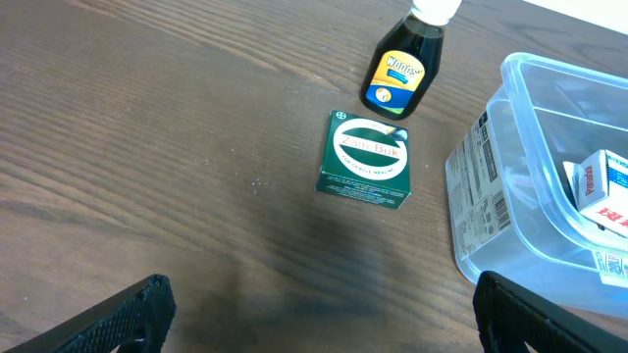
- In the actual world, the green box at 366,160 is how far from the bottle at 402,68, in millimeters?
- Between the green box at 366,160 and the bottle at 402,68, the distance is 84 millimeters.
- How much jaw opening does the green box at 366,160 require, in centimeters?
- The span of the green box at 366,160 from edge to edge is 6.4 centimeters.
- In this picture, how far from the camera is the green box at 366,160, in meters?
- In this image, the depth of the green box at 366,160 is roughly 0.227 meters.
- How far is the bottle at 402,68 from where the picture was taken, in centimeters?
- The bottle at 402,68 lies at roughly 25.0 centimeters from the camera.
